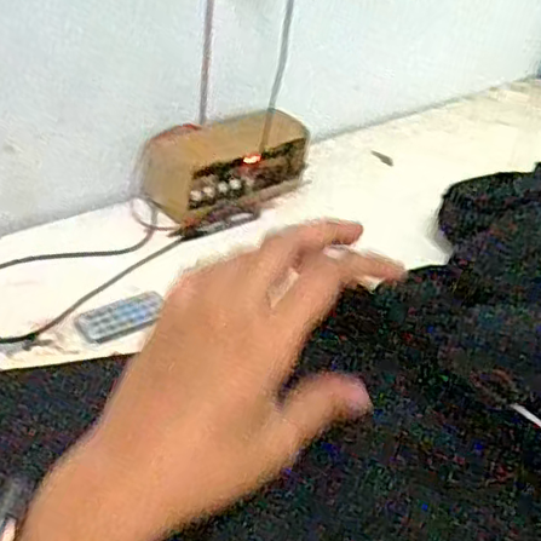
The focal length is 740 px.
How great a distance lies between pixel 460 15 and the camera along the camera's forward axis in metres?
1.138

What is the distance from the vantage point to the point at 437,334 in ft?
2.068

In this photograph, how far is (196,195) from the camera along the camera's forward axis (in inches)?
31.39

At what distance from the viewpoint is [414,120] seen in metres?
1.124

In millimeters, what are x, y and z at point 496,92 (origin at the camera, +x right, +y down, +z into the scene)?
(361, -283, 1213)

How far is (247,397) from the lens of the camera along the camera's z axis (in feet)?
0.961

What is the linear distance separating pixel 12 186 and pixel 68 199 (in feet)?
0.206

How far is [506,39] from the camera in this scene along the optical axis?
1.209 m

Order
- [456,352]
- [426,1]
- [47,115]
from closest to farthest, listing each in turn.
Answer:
1. [456,352]
2. [47,115]
3. [426,1]

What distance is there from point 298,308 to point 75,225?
1.723ft

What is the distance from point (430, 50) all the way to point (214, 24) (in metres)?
0.450

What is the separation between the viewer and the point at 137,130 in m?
0.809

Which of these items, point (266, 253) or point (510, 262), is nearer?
point (266, 253)

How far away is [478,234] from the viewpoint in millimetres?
712

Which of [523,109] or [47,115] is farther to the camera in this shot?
[523,109]

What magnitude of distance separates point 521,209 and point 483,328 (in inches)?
5.94

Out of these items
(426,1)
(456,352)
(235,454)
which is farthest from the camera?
(426,1)

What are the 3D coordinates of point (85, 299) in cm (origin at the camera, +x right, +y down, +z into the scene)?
(-17.2, 2.7, 68.9)

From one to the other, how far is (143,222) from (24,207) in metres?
0.122

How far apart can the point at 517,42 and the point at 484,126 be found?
20.0cm

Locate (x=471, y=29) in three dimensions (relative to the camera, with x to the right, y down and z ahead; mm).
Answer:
(305, -365, 1159)

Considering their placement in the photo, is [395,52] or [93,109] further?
[395,52]

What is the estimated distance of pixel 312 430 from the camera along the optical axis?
31.9cm
